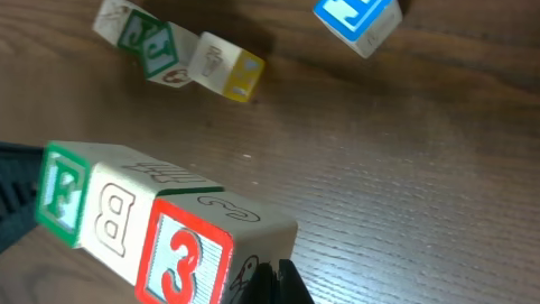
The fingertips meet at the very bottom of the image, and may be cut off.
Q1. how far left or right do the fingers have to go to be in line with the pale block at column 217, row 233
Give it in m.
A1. 0.011 m to the left

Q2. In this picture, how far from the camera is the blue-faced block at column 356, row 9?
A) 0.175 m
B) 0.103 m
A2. A)

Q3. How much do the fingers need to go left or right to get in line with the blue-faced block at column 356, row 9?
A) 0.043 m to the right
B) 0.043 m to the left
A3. A)

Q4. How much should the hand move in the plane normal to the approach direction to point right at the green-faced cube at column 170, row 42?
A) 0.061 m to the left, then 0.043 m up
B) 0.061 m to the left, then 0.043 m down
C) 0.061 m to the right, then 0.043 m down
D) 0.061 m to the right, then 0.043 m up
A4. A)

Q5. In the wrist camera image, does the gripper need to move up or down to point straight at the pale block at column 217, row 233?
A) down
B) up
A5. B)

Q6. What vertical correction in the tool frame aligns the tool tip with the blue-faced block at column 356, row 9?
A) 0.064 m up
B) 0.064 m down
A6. A)

